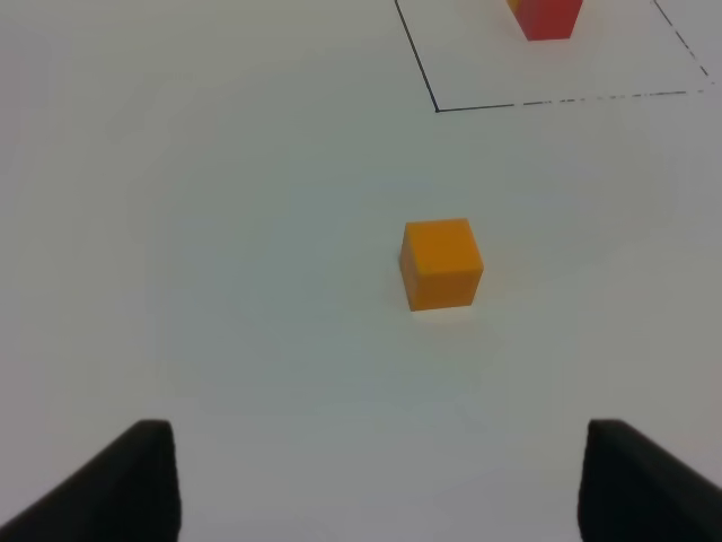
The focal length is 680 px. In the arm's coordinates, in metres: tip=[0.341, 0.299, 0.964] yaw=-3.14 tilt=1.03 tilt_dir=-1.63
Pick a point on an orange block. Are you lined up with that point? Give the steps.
Orange block: at (442, 265)
Going straight down, the gripper lands: below the picture
Offset right in the picture ≈ 0.062 m
Offset up in the picture ≈ 0.186 m
Picture right, in the arm's axes = (cos(yaw), sin(yaw)) = (cos(-3.14), sin(-3.14)) = (-1.000, -0.002)
Picture up, in the arm's axes = (-sin(yaw), cos(yaw)) = (0.002, -1.000)
Move = offset right × picture right + offset up × picture up = 0.062 × (-1.000, -0.002) + 0.186 × (0.002, -1.000) = (-0.062, -0.186) m
Target = tip + move = (0.341, 0.299) + (-0.062, -0.186) = (0.279, 0.113) m
Distance to move = √((-0.062)² + (-0.186)²) = 0.196 m
Lined up (within 0.02 m)? 0.196 ≥ 0.02, so no
